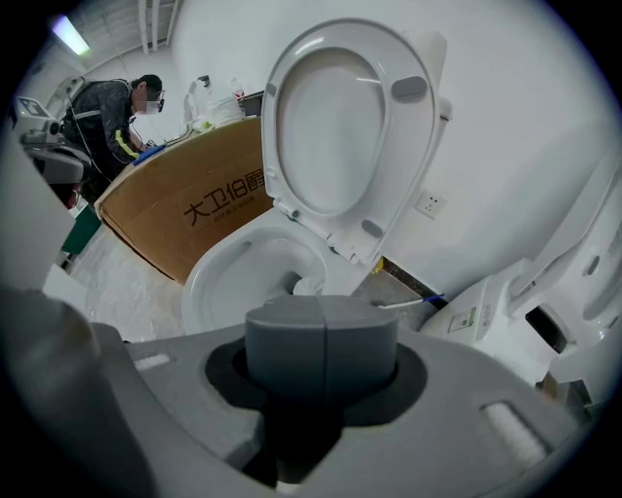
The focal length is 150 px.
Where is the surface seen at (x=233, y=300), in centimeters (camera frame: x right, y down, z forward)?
(-24.8, 17.4, 41.1)

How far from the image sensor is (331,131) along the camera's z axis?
209 millimetres

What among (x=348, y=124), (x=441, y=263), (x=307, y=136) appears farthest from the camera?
(x=441, y=263)

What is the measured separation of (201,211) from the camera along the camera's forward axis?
1.516ft

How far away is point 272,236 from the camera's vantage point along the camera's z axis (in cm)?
46.8

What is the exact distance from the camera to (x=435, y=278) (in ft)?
1.778

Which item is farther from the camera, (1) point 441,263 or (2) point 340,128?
(1) point 441,263

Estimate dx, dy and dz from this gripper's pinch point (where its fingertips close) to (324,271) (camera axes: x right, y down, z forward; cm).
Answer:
(3.4, 1.3, 24.4)

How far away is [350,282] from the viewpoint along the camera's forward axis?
31.9 centimetres

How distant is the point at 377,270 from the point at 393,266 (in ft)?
0.295

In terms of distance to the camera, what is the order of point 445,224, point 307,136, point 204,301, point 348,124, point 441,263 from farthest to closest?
point 441,263, point 445,224, point 204,301, point 307,136, point 348,124

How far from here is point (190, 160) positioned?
341 mm

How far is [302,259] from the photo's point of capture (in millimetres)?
474

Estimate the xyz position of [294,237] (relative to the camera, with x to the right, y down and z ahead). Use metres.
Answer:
(-0.053, -0.020, 0.430)

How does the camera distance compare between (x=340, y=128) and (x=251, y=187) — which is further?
(x=251, y=187)

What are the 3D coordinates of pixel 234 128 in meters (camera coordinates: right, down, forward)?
(-0.261, -0.386, 0.380)

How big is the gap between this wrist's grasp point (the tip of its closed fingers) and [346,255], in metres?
0.237

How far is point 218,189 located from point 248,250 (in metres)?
0.263

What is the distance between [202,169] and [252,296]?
1.497 feet

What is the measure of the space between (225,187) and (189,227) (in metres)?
0.206

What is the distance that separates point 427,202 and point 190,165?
0.787 metres

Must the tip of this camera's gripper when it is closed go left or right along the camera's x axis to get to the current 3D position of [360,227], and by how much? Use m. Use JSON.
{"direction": "right", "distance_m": 0.093}

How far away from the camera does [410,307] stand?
62.9 cm

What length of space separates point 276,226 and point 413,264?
0.615 metres

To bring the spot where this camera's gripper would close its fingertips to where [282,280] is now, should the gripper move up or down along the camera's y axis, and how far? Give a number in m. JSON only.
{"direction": "down", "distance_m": 0.084}

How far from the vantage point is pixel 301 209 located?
0.388 m

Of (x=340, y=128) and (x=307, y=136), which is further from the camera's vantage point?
(x=307, y=136)
